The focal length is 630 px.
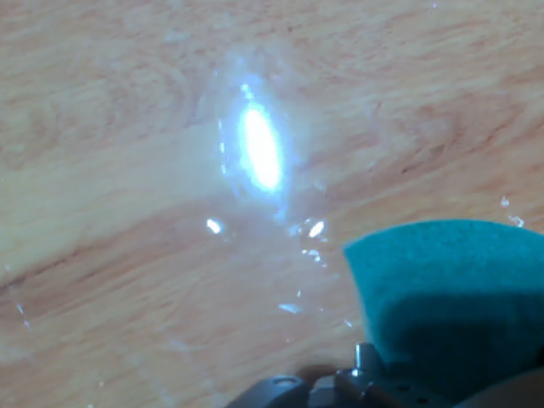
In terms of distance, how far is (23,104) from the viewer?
9.41 inches

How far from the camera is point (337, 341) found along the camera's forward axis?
0.740 ft

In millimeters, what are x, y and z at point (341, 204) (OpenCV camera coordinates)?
(25, 0, 227)

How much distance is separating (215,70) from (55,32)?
0.191 ft

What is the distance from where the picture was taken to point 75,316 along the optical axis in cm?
23.5

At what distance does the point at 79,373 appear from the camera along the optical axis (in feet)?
0.768

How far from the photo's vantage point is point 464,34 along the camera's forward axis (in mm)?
224

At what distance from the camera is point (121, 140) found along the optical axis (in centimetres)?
23.5

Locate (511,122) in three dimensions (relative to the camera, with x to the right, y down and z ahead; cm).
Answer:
(8.6, -3.0, 22.2)

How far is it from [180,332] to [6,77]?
110mm

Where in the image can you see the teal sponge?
(467, 296)

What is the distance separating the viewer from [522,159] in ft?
0.725

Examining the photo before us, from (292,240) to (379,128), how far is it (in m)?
0.051

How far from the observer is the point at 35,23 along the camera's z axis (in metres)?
0.240

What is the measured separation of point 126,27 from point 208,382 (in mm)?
130
